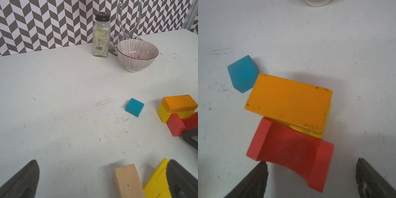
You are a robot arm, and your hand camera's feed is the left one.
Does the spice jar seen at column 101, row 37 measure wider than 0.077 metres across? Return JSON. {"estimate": false}
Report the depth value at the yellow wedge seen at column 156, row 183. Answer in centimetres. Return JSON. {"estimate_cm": 18.2}
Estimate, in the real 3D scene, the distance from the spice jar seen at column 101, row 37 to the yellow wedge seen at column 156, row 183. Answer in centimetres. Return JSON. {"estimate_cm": 34.9}
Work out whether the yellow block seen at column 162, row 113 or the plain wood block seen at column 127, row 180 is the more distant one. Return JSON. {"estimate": "yellow block"}
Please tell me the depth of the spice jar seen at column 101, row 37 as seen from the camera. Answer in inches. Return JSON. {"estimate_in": 15.5}
